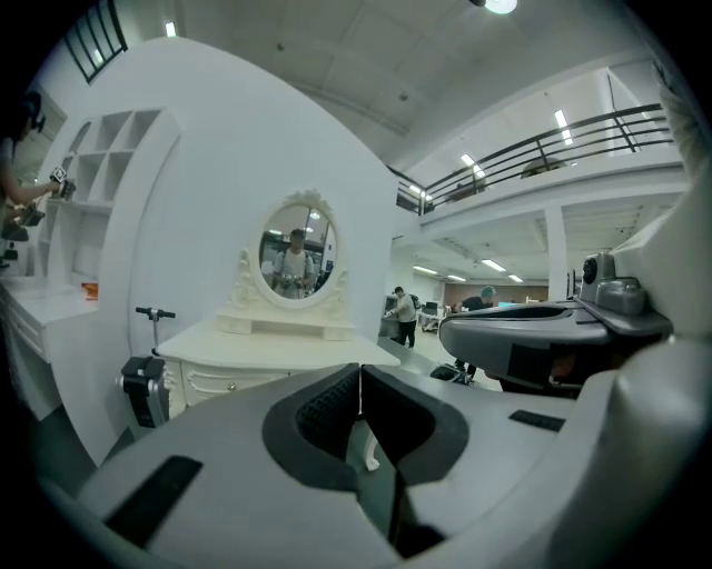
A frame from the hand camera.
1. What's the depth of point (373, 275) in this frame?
Approximately 1.142 m.
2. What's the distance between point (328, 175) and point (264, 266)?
Roughly 0.688 m in a straight line.
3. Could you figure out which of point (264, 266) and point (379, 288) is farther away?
point (379, 288)
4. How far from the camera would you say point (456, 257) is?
I'd say 4.291 m.
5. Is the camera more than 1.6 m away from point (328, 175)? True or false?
False
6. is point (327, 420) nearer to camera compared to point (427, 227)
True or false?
True
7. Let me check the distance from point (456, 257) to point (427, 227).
Roughly 1.772 m.
